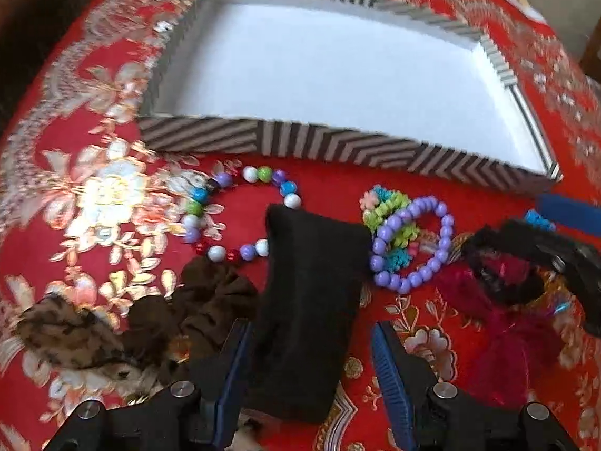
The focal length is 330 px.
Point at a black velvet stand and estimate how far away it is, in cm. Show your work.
Pixel: (316, 256)
Opposite edges: (259, 309), (353, 320)
Apparent span = √((353 - 259)² + (320 - 309)²) = 95 px
Actual span ≈ 4.6 cm
Depth = focal length × actual span / apparent span = 330 × 4.6 / 95 = 16.0 cm
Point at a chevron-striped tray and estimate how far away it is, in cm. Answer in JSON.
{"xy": [269, 67], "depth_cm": 24.2}
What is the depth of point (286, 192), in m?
0.20
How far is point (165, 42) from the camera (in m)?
0.19
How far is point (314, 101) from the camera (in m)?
0.23
